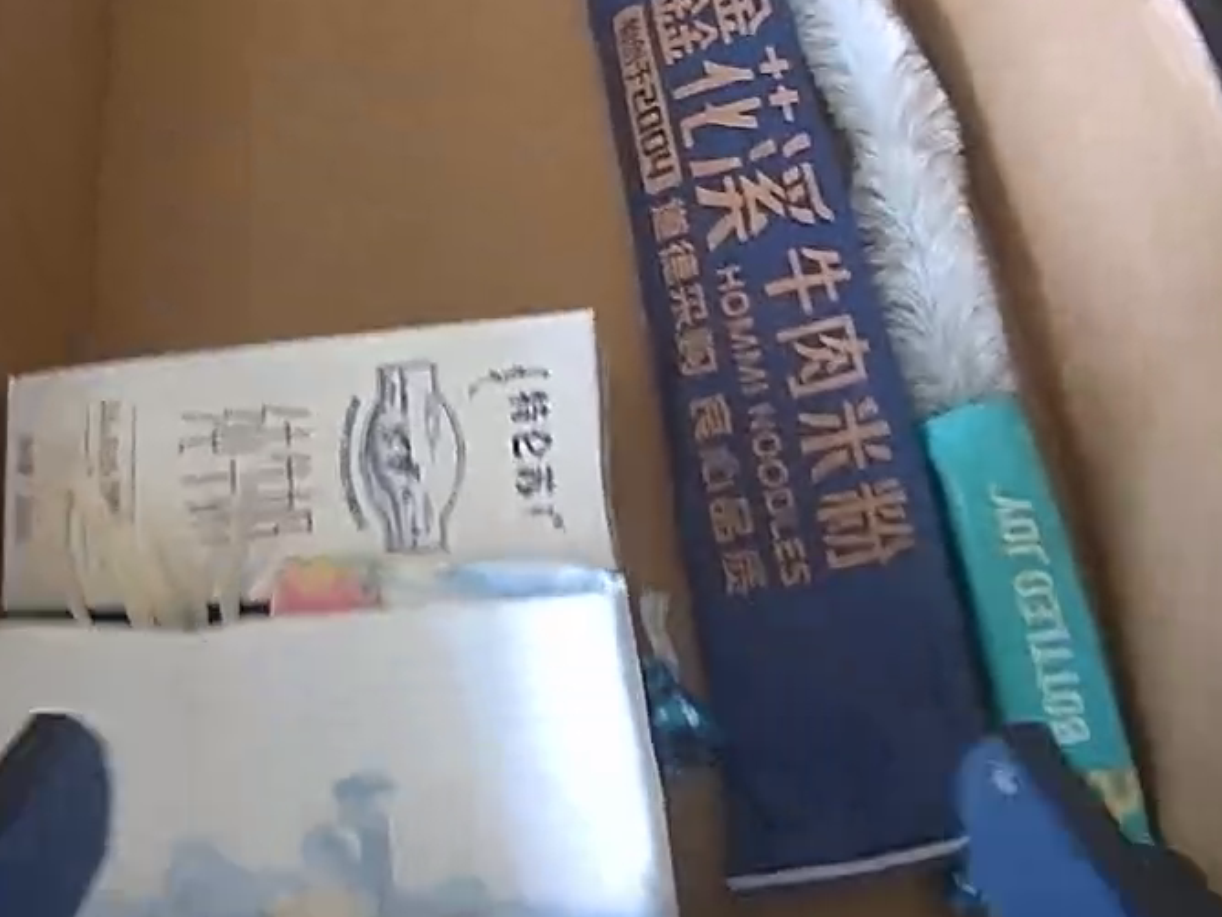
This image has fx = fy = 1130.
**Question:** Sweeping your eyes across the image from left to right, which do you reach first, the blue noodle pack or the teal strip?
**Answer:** the blue noodle pack

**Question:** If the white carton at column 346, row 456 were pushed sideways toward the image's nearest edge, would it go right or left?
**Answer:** left

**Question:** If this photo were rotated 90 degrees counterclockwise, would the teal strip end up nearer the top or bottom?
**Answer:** top

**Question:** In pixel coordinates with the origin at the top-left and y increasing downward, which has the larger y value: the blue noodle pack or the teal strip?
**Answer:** the teal strip

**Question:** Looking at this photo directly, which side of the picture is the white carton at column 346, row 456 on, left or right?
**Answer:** left

